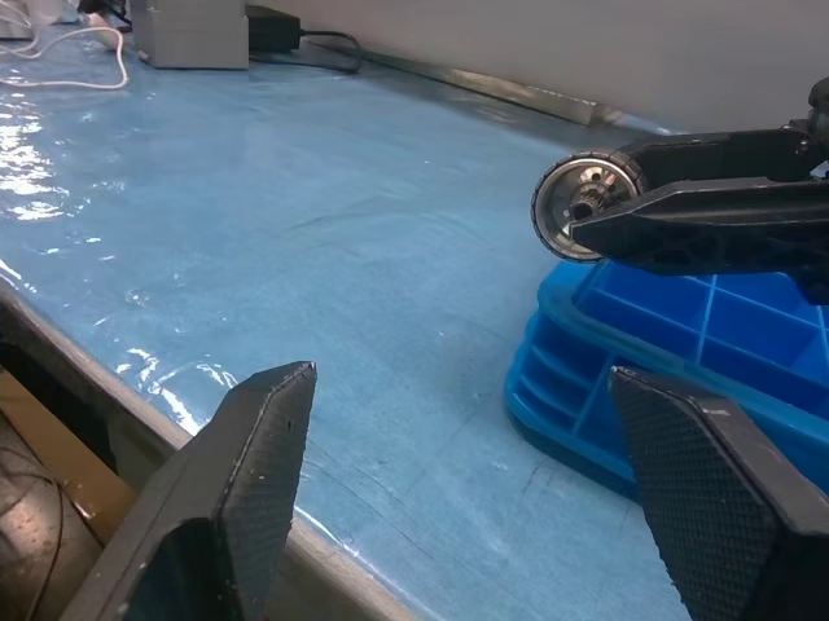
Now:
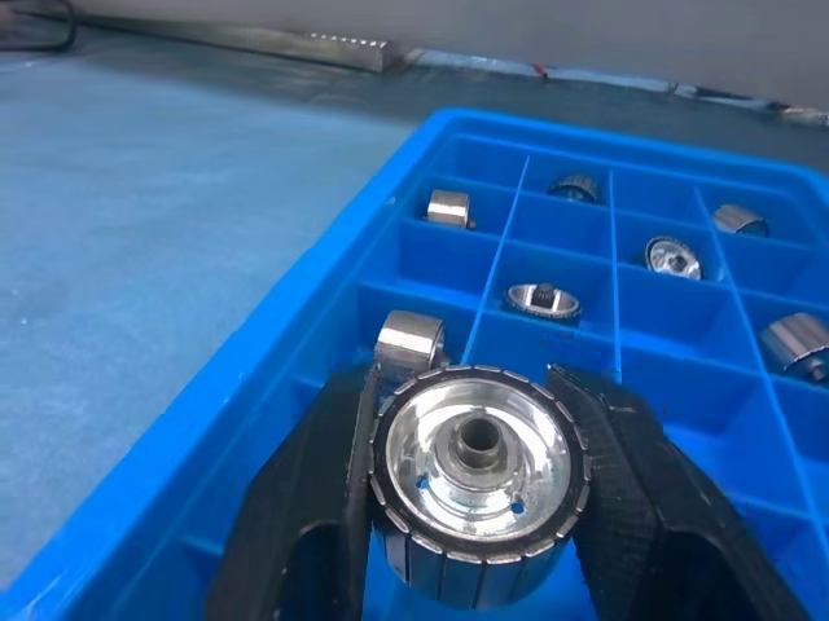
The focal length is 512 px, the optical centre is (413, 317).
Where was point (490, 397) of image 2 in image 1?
moved
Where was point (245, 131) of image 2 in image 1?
[497, 143]
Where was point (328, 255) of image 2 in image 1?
hidden
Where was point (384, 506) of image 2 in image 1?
on the gripper
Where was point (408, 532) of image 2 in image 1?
moved
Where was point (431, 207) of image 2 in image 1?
hidden
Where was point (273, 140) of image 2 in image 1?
[520, 152]
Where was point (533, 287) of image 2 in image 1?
hidden
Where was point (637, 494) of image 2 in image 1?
on the gripper
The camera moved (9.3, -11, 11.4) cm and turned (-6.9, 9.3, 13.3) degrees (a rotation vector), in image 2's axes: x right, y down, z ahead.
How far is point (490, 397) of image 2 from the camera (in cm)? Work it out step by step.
In image 1: it moved, so can't triangulate
Depth by eye ≈ 8.4 cm
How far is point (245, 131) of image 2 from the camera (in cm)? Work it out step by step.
In image 1: (497, 143)
Lens distortion: small
Without the rotation = (497, 143) rotated by (6.9, -9.3, -13.3) degrees = (365, 67)
Parallax in x = 365 − 245 = 120 px
Pixels from centre = 365 − 413 = -48 px
Depth = (focal length × move right − pixels from centre × move ahead) ÷ parallax = (512 × 9.3 − (-48) × 11.4) ÷ 120 = (4761.6 − (-547.2)) ÷ 120 = 5308.8 ÷ 120 = 44.2 cm
